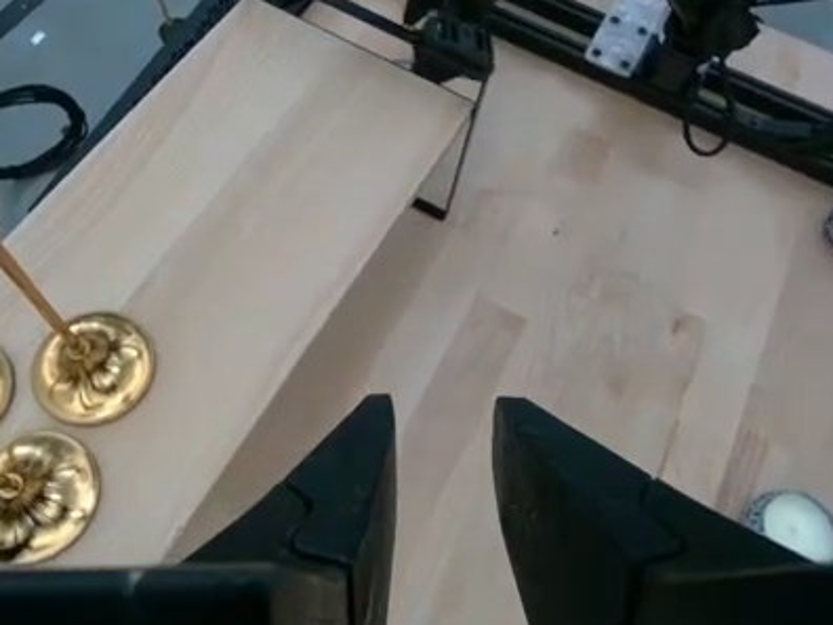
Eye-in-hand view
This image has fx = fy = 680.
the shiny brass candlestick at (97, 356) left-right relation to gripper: left
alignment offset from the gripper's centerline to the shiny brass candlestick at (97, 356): left by 16 centimeters and down by 10 centimeters
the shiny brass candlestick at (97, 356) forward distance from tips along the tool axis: 24 centimeters
